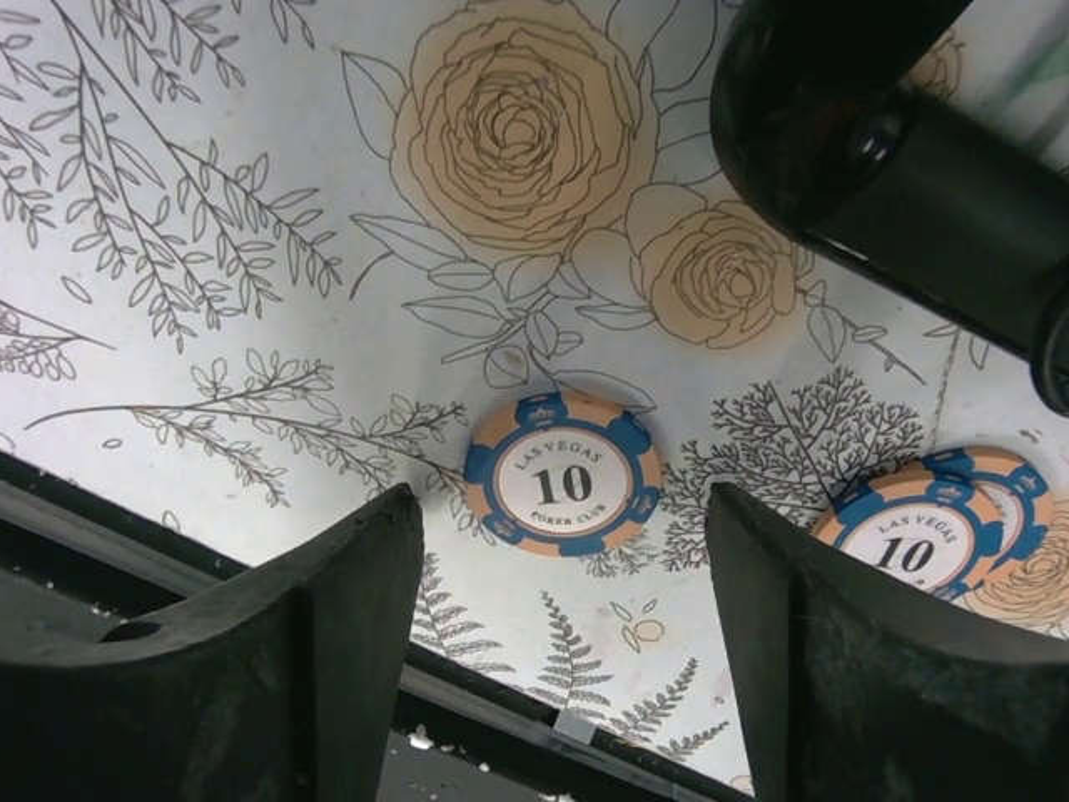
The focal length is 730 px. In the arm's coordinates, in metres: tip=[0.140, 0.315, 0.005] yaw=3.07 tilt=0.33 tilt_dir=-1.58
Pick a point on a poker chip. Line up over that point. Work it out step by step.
Poker chip: pixel (563, 480)
Going straight down, the gripper lands at: (564, 497)
Gap right in the picture: about 0.001 m
Gap up in the picture: about 0.005 m
Picture right, in the arm's axes = (cos(yaw), sin(yaw)) = (cos(3.07), sin(3.07)) = (-0.997, 0.072)
Picture up, in the arm's axes = (-sin(yaw), cos(yaw)) = (-0.072, -0.997)
Move = gap right * picture right + gap up * picture up = 0.001 * (-0.997, 0.072) + 0.005 * (-0.072, -0.997) = (-0.001, -0.005) m
Target = tip + move = (0.140, 0.315) + (-0.001, -0.005) = (0.139, 0.310) m
Distance to move = sqrt((-0.001)^2 + (-0.005)^2) = 0.005 m
Lined up to begin with (within 0.02 m)? 0.005 < 0.02, so yes
